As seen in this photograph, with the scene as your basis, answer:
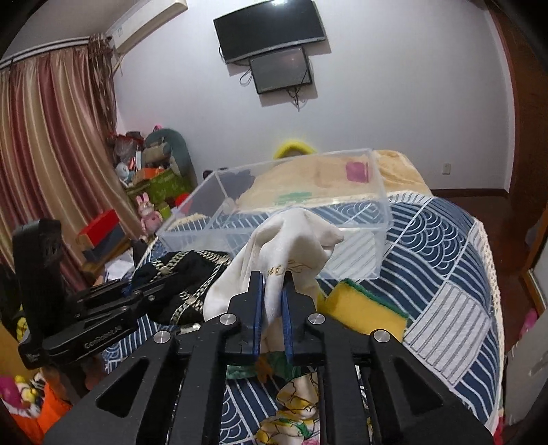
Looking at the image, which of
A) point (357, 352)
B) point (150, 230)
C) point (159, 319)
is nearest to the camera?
point (357, 352)

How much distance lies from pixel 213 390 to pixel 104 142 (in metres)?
2.22

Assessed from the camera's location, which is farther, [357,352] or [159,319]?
[159,319]

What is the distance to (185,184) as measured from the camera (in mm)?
1733

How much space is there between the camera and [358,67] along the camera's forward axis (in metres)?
1.03

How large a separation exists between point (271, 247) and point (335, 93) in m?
1.49

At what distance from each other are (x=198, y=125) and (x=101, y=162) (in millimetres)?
913

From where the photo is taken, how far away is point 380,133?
1.26 metres

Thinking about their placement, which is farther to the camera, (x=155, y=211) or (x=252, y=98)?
(x=252, y=98)

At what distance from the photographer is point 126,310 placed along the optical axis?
0.376ft

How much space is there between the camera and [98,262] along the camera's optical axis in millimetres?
848

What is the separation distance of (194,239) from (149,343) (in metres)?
0.16

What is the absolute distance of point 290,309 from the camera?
0.09 metres

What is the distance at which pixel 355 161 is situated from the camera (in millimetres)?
261

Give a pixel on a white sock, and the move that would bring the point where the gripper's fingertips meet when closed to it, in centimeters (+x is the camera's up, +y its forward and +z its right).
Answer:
[284, 239], offset (3.0, -1.2, 0.8)

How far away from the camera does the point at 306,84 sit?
1.16 meters

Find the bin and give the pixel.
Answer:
(376, 219)

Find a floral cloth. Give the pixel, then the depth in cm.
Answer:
[294,407], 10.7 cm

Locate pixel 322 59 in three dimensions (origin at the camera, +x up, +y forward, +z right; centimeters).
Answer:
(113.6, 106.2, 37.0)

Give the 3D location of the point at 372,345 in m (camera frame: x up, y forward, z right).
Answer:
(-0.044, 0.062, 0.039)
